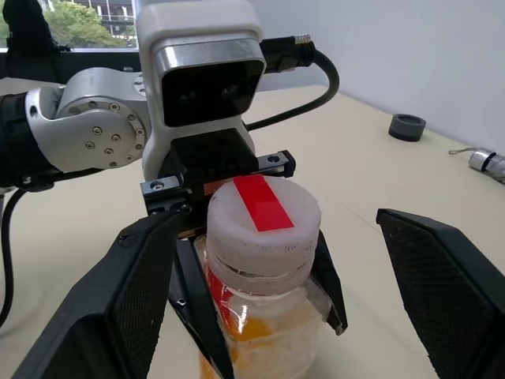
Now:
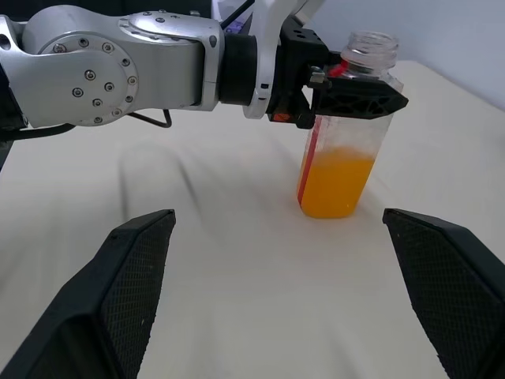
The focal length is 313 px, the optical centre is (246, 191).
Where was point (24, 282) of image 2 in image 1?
[44, 267]
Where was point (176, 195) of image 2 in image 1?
hidden
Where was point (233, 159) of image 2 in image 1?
hidden
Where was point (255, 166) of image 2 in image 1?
hidden
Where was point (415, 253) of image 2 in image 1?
on the gripper
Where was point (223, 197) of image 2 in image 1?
hidden
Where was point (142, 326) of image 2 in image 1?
on the gripper
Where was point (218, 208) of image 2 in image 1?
hidden
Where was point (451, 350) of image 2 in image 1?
on the gripper
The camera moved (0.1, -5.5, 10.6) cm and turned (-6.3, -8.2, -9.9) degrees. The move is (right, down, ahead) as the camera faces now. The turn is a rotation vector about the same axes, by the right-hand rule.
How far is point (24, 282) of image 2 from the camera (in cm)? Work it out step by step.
Match in image 1: (44, 267)
Lens distortion: small
Without the rotation = (44, 267) rotated by (6.3, 8.2, 9.9) degrees = (98, 198)
Shift in y = 198 - 282 = -84 px
Pixels from centre = 198 - 191 = 7 px
Depth = (focal length * move down - pixels from centre * move ahead) / shift = (313 * (-5.5) - 7 * 10.6) / (-84) = (-1721.5 - 74.2) / (-84) = -1795.7 / (-84) = 21.4 cm
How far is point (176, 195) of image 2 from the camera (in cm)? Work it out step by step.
Match in image 1: hidden, so can't triangulate
Depth: about 29.1 cm
